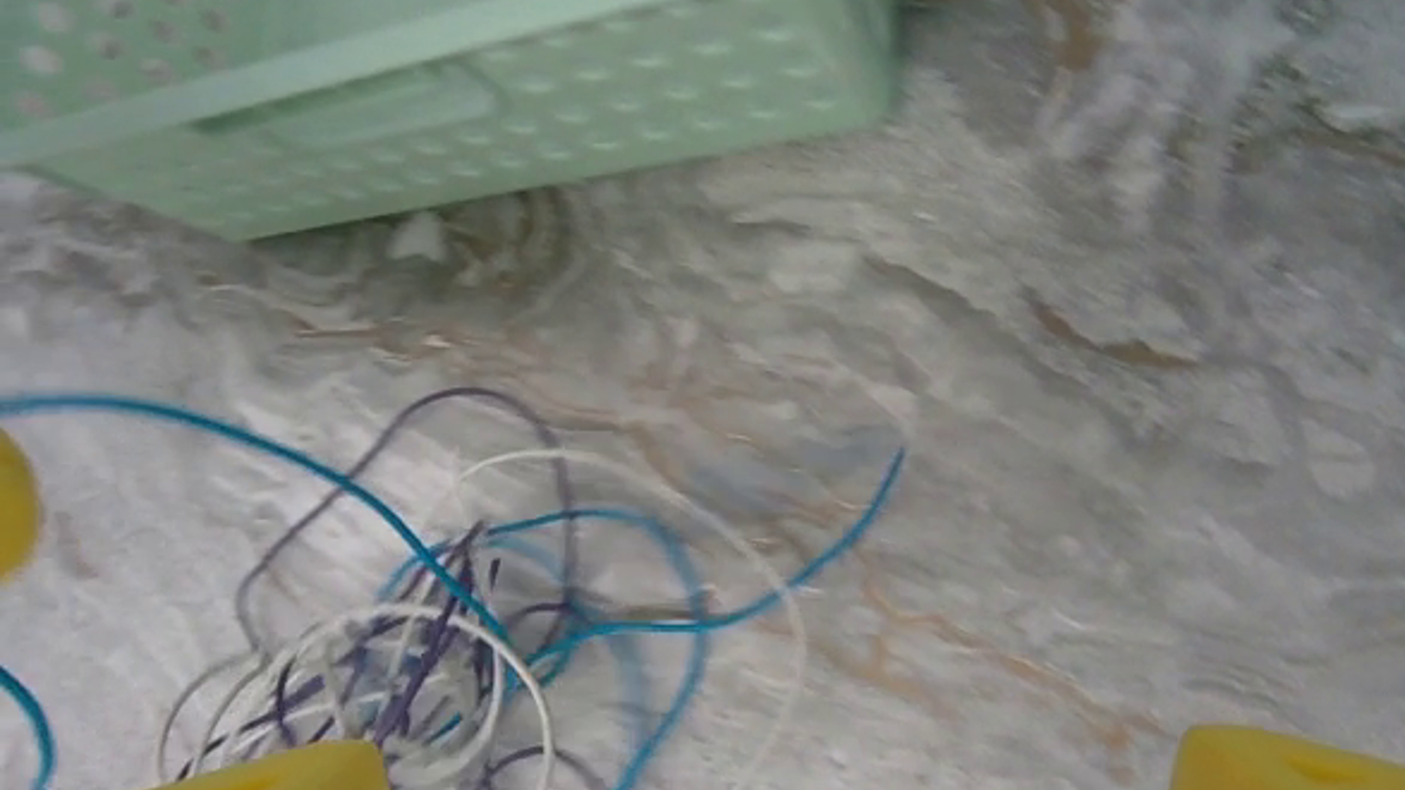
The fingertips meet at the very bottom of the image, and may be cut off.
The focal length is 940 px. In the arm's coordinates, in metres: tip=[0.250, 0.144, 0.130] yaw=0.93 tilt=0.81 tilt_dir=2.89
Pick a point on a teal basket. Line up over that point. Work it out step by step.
Teal basket: pixel (317, 10)
Spot straight below the gripper: (988, 736)
Error right in the picture ≈ -0.213 m
Error up in the picture ≈ 0.249 m
Picture right, in the arm's axes = (cos(yaw), sin(yaw)) = (cos(0.93), sin(0.93)) = (0.598, 0.802)
Picture up, in the arm's axes = (-sin(yaw), cos(yaw)) = (-0.802, 0.598)
Move = error right · picture right + error up · picture up = -0.213 · (0.598, 0.802) + 0.249 · (-0.802, 0.598) = (-0.327, -0.022) m
New position = tip + move = (0.250, 0.144) + (-0.327, -0.022) = (-0.077, 0.122) m
Distance to move = √((-0.327)² + (-0.022)²) = 0.328 m
Lined up to begin with (within 0.02 m)? 0.328 ≥ 0.02, so no
